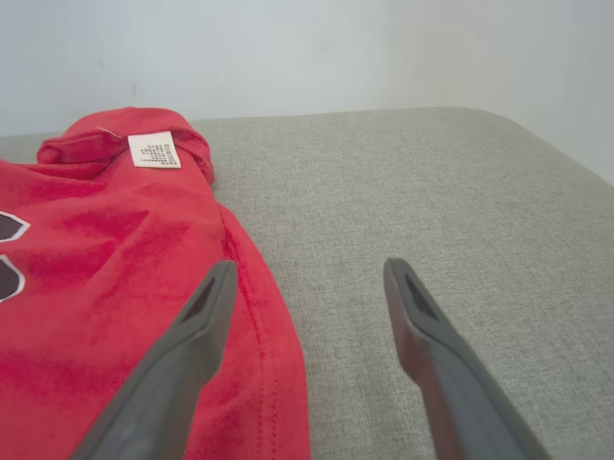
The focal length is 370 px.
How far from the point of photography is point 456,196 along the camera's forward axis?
26.5 cm

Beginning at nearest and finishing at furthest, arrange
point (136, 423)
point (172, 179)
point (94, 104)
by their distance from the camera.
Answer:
point (136, 423) → point (172, 179) → point (94, 104)

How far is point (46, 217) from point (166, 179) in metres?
0.063

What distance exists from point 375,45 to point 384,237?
416 mm

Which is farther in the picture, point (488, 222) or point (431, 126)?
point (431, 126)

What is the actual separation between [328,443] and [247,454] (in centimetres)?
3.1

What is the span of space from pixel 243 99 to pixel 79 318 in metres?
0.469

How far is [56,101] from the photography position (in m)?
0.536

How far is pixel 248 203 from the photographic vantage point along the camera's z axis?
253mm

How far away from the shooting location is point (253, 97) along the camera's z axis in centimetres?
56.1

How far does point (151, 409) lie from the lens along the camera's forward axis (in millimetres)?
64

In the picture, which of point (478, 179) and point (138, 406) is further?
point (478, 179)

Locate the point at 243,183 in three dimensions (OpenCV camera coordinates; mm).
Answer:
(-45, -34, 275)

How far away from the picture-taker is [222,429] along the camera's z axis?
12.5 centimetres

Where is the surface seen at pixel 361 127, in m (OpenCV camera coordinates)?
(0.057, -0.103, 0.380)

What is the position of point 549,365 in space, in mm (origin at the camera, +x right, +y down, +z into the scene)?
(111, 61, 155)

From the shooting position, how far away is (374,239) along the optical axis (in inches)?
8.78

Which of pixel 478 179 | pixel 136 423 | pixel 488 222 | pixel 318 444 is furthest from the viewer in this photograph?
pixel 478 179

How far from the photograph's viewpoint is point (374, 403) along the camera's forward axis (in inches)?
5.66

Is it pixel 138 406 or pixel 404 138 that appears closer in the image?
pixel 138 406

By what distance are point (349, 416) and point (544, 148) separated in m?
0.345

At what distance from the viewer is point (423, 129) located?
1.244ft

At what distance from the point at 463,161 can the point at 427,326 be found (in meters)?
0.267
